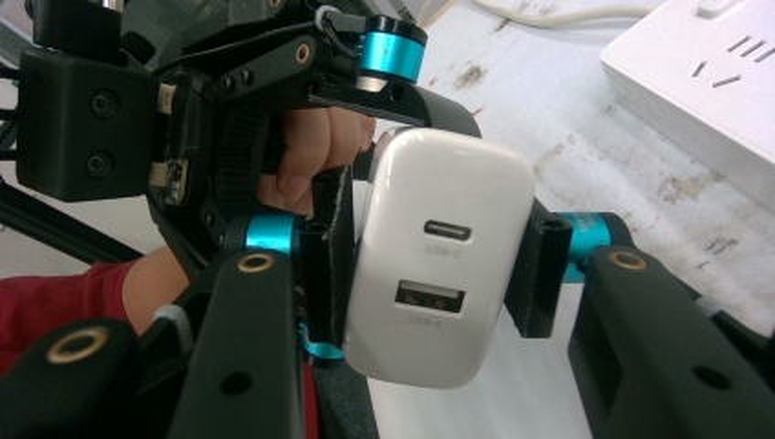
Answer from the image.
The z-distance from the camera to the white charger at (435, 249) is 4 inches.
